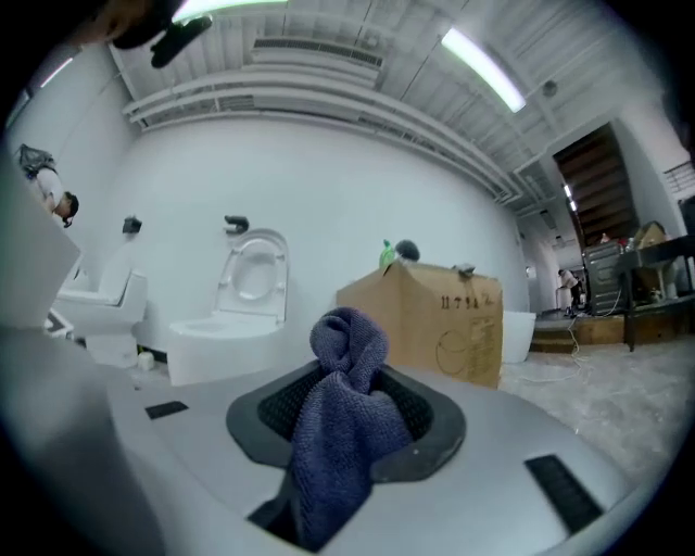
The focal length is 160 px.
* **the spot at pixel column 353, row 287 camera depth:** 80 cm
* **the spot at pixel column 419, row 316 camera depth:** 42 cm
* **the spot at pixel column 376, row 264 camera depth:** 133 cm
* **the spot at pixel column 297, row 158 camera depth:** 129 cm
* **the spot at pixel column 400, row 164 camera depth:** 164 cm
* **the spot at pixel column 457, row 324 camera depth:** 44 cm
